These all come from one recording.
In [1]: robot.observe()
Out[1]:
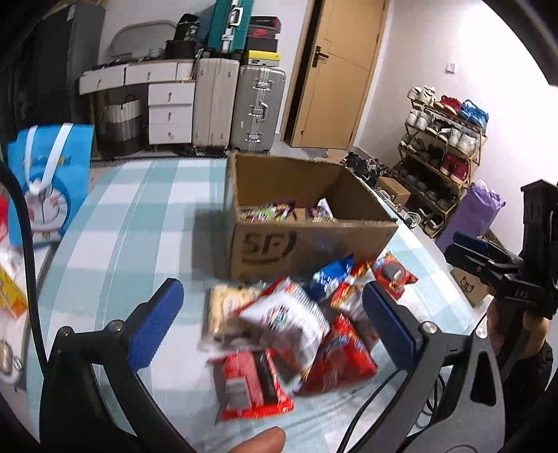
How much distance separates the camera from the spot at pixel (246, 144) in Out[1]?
~1982 millimeters.

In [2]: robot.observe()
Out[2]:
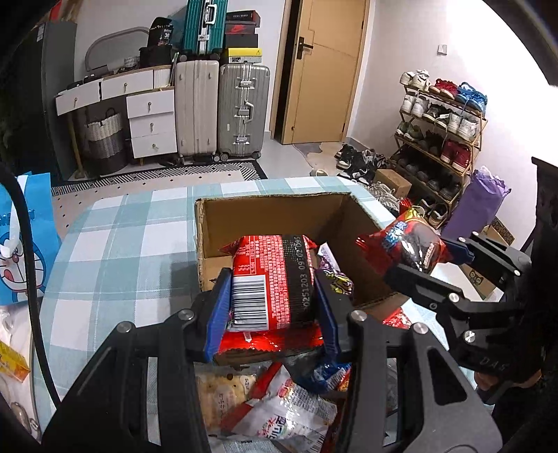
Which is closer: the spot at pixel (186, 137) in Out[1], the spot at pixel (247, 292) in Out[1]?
The spot at pixel (247, 292) in Out[1].

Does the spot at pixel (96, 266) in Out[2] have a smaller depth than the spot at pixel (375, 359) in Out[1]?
No.

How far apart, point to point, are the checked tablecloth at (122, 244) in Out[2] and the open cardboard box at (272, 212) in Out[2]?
~318 millimeters.

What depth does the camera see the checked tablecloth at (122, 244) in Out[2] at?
~363 millimeters.

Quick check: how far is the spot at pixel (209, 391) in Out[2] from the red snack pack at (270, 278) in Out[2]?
~200 millimeters.

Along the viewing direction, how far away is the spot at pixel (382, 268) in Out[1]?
~310 millimeters.

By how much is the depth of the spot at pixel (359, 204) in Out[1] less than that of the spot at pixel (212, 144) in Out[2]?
1444 millimeters.

